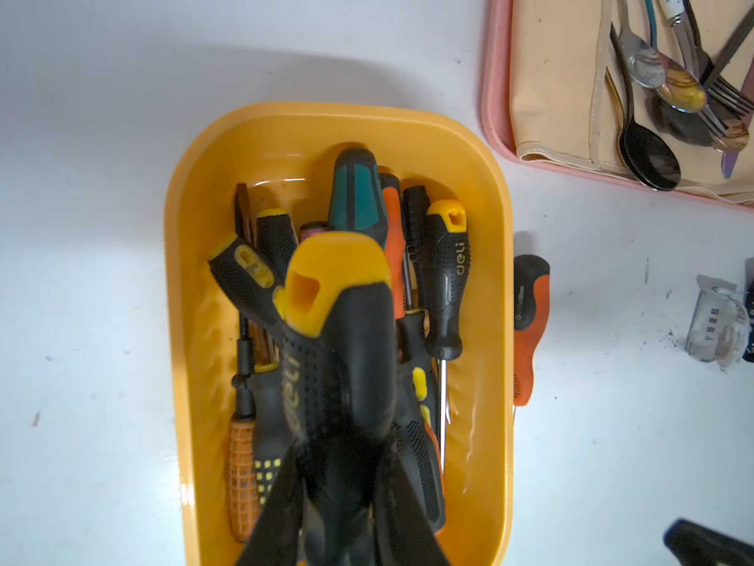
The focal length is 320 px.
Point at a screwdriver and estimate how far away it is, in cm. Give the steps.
Pixel: (443, 254)
Endpoints: (446, 200), (446, 437)
Size in the image = 437 - 200 = 237 px
Physical size ~ 13.7 cm
Depth = focal length * physical size / size in the image = 320 * 13.7 / 237 = 18.5 cm
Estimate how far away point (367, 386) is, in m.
0.071
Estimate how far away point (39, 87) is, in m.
0.166
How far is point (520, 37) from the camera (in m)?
0.218
